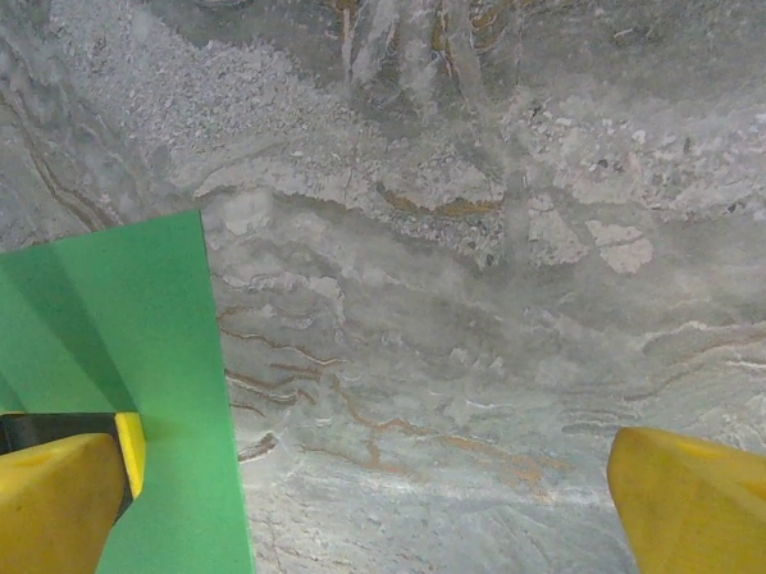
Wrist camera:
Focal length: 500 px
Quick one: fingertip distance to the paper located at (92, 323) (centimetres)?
18.4
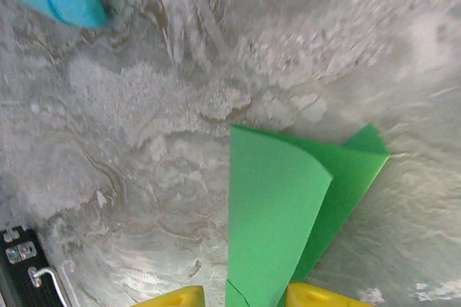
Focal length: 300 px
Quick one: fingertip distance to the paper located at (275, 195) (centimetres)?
5.7
